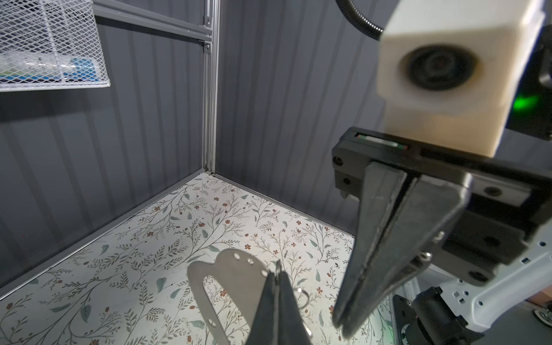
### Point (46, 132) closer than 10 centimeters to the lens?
no

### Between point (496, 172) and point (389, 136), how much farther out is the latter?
~2.8 centimeters

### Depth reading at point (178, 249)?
~48.8 centimeters

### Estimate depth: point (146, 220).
~54.0 centimeters

